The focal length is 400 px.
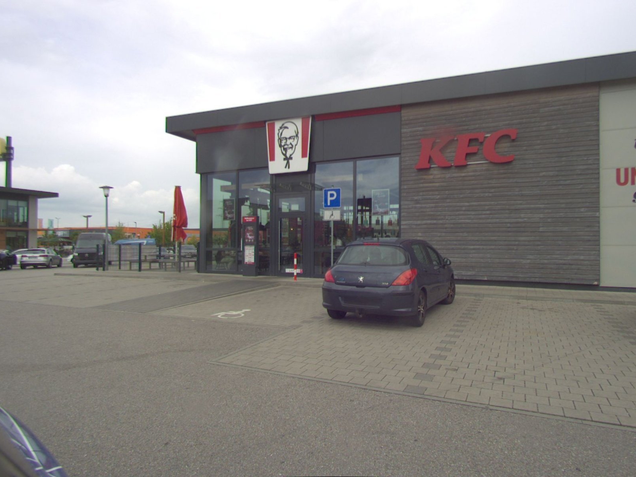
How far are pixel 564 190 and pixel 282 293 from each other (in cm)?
822

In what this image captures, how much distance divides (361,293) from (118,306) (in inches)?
239

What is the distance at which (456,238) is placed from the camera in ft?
38.9

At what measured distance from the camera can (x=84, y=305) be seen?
9645 millimetres

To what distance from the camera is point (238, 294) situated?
10.9 meters

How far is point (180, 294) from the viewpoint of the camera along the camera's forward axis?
10.8m

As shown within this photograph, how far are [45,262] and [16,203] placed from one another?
1478 inches

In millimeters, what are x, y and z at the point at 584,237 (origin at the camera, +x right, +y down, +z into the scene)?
(7151, -39, 10308)

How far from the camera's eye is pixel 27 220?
5841cm

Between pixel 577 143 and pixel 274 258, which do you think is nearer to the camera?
pixel 577 143

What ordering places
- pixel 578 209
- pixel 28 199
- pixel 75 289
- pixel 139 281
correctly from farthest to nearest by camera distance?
pixel 28 199 → pixel 139 281 → pixel 75 289 → pixel 578 209

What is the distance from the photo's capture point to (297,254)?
13539 millimetres

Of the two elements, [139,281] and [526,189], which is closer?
[526,189]

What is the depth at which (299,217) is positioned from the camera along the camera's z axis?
1452 centimetres

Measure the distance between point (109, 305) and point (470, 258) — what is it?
381 inches

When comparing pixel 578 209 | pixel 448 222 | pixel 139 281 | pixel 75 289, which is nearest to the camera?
pixel 578 209

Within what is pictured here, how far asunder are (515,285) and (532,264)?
0.77 metres

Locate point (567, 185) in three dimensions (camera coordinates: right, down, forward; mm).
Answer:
(6822, -1419, 10525)

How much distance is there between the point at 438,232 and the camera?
1212 centimetres

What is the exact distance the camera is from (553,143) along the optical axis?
10.7m

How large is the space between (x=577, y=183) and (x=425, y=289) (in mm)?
7156

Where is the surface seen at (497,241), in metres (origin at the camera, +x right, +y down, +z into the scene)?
(5.23, 0.07, 11.33)
